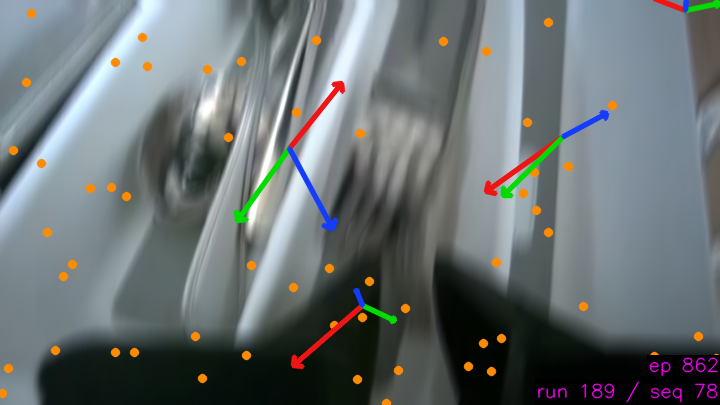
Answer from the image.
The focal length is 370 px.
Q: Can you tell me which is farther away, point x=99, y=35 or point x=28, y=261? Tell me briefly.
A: Point x=99, y=35.
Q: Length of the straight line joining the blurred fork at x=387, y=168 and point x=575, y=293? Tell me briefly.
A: Looks like 3.6 inches.
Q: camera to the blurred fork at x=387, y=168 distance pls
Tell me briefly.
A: Roughly 4.8 inches.
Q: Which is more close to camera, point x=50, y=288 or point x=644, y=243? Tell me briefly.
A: Point x=50, y=288, I think.
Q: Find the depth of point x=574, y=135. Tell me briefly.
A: Close to 6.8 inches.
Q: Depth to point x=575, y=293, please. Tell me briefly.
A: Estimated at 5.6 inches.
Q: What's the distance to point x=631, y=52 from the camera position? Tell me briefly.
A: The depth is 6.3 inches.
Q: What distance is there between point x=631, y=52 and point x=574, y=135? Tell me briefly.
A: Close to 1.6 inches.
